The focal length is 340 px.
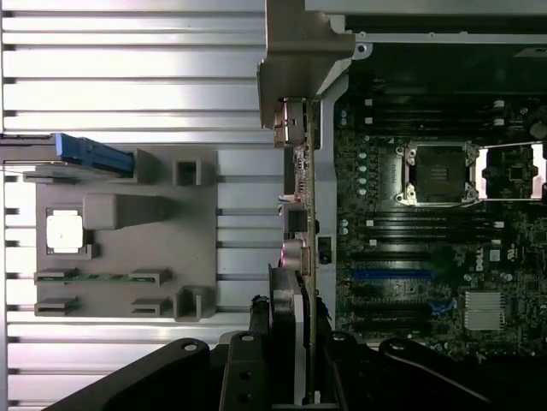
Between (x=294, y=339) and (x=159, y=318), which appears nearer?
(x=294, y=339)

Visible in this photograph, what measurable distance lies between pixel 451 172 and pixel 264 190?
21.9cm

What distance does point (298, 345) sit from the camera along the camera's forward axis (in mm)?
114

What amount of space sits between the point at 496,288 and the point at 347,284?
6.92 inches

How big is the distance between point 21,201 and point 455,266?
1.743ft

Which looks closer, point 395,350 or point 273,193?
point 395,350

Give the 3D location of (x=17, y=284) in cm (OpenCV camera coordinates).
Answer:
(-31.8, 9.3, 41.4)

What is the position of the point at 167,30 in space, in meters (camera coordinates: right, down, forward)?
(-0.129, -0.218, 0.407)

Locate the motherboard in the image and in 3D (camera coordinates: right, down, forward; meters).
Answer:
(428,258), at (0.182, 0.057, 0.390)

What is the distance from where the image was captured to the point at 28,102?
0.41 metres

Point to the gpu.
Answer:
[301, 197]

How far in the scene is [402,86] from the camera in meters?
0.36

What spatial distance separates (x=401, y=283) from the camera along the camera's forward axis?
0.39 m

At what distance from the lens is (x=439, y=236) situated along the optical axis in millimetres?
389

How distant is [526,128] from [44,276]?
1.912 ft

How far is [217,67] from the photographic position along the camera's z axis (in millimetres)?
406

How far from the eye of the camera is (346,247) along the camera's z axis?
0.39 m

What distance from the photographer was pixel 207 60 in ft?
1.33

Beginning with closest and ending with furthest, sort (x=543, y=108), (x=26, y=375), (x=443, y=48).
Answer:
(x=443, y=48) < (x=543, y=108) < (x=26, y=375)
